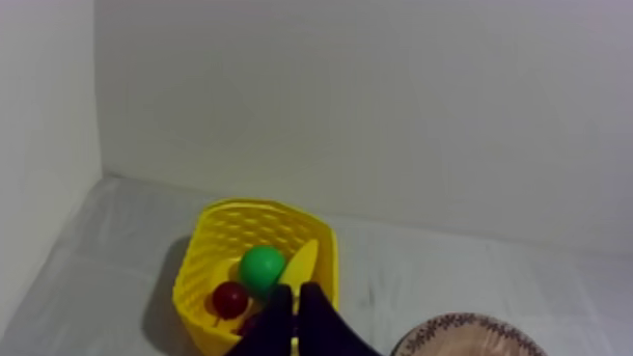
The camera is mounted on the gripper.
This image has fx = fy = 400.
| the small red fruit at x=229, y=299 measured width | 5 cm |
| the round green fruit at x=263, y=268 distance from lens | 56 cm |
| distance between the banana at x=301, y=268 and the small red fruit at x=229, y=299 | 11 cm |
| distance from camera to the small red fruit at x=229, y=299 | 52 cm |
